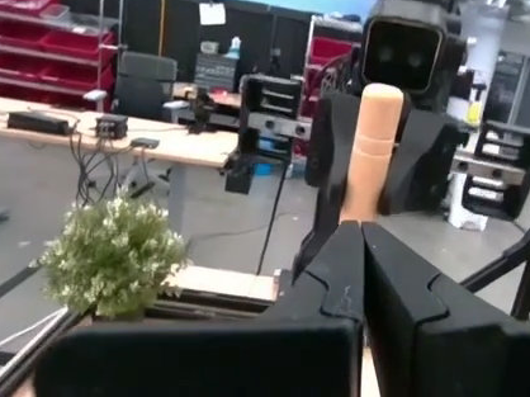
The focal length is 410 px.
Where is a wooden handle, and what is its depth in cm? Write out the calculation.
Position in the image: (381, 100)
Edges: (353, 151), (389, 157)
Span in pixels = √((389 − 353)² + (157 − 151)²) = 36 px
Real span ≈ 1.5 cm
Distance = focal length × real span / span in pixels = 410 × 1.5 / 36 = 17.1 cm
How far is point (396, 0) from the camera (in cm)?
25.6
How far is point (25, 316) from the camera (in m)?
1.846
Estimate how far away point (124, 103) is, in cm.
338.6
